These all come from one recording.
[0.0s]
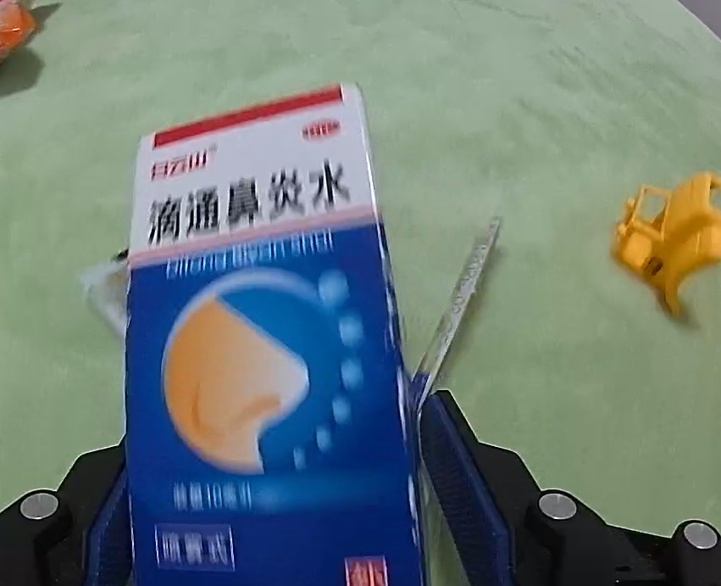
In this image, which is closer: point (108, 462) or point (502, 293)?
point (108, 462)
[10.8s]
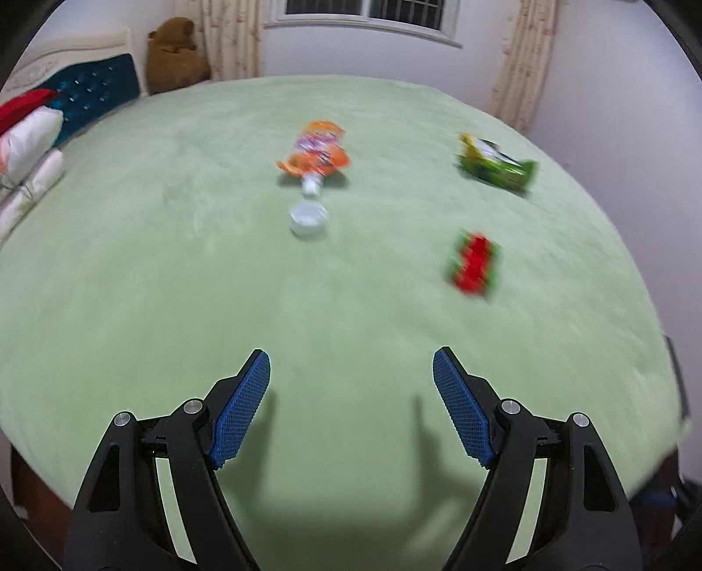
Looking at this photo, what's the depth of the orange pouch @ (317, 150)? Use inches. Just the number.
11.4
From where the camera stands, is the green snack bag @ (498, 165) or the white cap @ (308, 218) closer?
white cap
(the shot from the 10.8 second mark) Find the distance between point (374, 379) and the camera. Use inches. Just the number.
5.9
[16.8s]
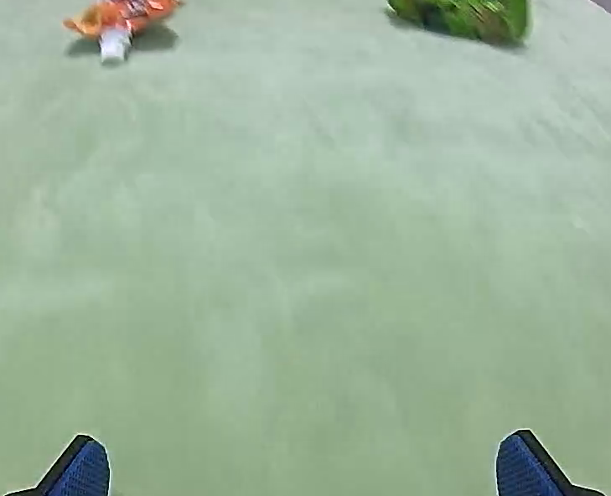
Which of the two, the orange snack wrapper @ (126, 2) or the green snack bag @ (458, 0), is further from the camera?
green snack bag
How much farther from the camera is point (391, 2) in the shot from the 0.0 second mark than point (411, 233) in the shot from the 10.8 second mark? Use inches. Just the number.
2.0
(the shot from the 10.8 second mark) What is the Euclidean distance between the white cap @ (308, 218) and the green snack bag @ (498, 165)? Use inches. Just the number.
11.8
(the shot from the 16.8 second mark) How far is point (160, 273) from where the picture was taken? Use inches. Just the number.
6.9
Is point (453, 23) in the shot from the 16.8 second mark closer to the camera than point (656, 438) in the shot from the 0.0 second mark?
No.
